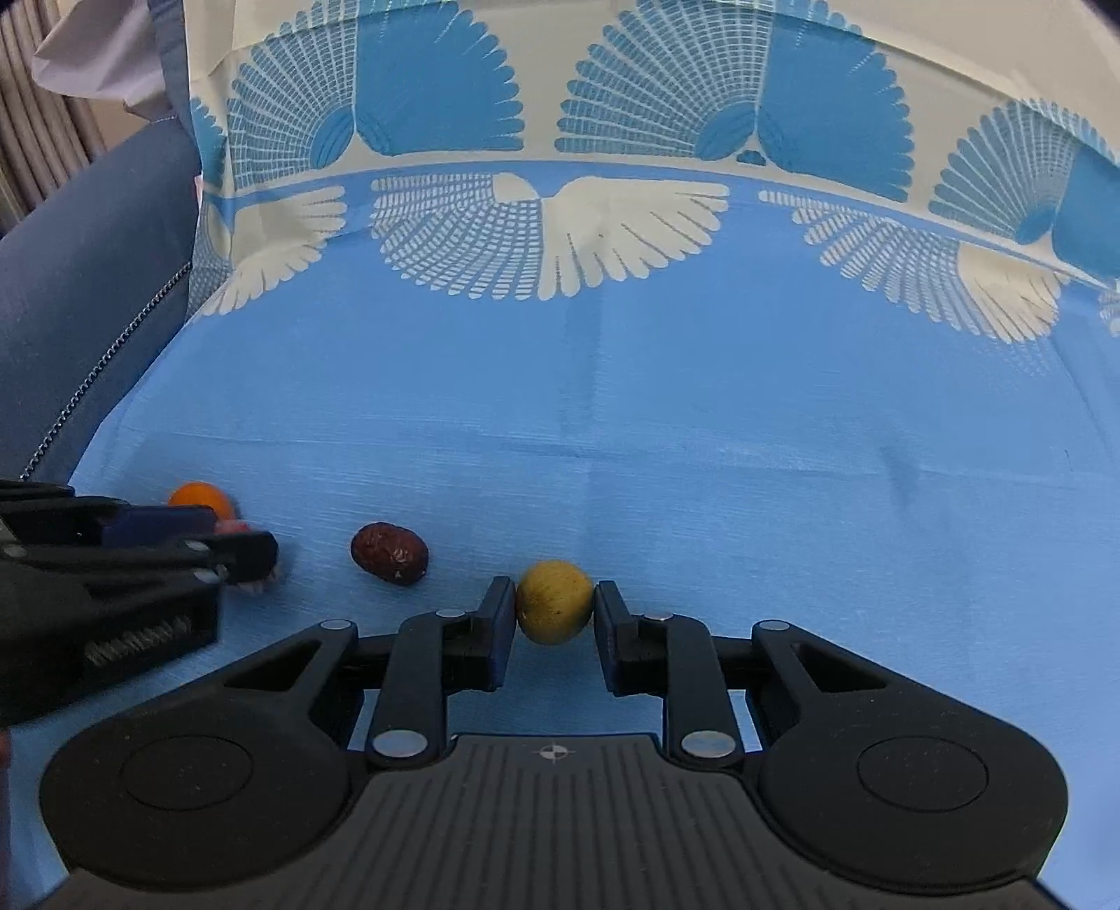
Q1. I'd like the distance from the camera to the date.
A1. 19 cm

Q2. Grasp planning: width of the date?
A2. 2 cm

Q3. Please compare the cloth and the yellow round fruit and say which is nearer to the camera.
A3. the yellow round fruit

